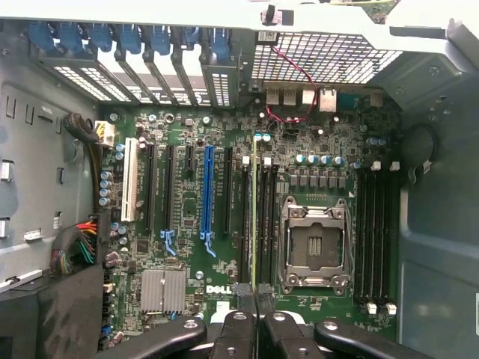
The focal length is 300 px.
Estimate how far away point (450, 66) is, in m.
0.193
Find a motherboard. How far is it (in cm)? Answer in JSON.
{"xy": [223, 198], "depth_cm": 31.1}
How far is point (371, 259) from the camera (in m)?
0.314
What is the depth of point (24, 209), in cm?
21.4
